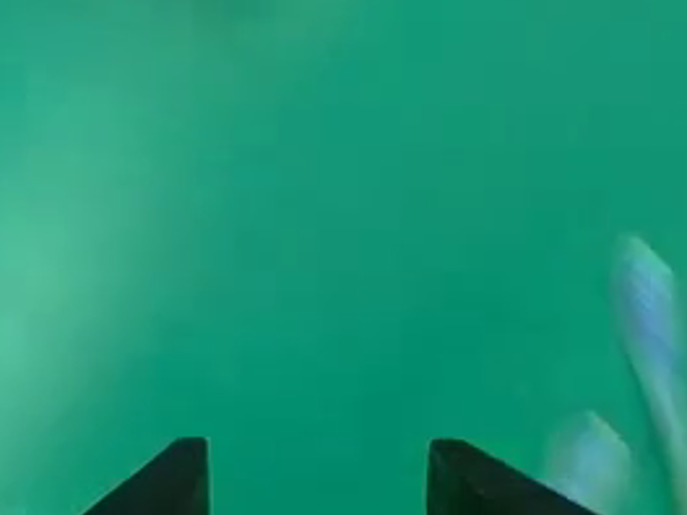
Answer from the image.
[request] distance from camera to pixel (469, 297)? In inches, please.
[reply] About 11.4 in
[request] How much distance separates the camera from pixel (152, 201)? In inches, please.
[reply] About 10.5 in
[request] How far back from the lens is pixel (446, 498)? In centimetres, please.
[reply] About 9.8 cm
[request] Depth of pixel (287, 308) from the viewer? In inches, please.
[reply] About 10.7 in
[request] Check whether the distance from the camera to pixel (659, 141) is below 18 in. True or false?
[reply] True
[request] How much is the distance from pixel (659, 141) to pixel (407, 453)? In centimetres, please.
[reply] About 14.7 cm
